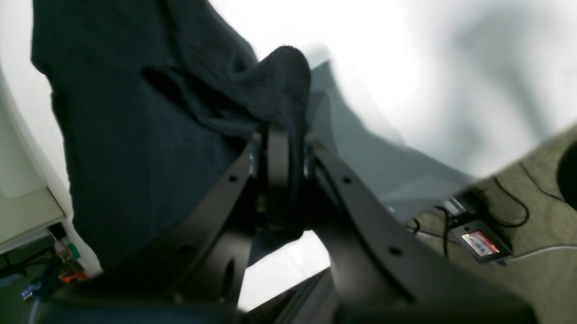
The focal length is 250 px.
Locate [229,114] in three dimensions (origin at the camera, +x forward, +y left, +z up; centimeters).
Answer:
(15.0, 3.6, 2.9)

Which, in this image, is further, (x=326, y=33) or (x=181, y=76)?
(x=181, y=76)

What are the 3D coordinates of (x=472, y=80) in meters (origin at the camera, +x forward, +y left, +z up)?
(0.089, -0.066, 0.030)

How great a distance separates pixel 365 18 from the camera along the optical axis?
0.101m

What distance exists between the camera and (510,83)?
0.273 ft

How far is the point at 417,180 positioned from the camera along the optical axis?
0.112 m

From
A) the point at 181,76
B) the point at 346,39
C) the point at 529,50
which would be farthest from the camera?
the point at 181,76

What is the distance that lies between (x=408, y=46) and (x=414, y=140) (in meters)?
0.038

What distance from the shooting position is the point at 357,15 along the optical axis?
0.337 feet

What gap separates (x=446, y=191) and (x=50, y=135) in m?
0.618

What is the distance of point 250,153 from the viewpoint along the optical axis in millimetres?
99

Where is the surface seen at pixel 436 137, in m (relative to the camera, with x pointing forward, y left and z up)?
(0.101, -0.060, 0.010)

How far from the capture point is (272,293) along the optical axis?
8.18 inches

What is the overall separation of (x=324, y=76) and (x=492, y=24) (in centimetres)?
6.3

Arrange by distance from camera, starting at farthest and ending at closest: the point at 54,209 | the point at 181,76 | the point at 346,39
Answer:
1. the point at 54,209
2. the point at 181,76
3. the point at 346,39

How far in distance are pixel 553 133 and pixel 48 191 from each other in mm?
902

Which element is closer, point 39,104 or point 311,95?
point 311,95

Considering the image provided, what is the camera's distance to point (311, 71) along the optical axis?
4.65 inches

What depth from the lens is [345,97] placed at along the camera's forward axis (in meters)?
0.116

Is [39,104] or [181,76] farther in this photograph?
[39,104]

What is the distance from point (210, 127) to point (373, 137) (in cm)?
10.0

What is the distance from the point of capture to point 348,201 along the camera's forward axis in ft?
0.241

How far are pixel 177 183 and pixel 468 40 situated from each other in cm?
21.0
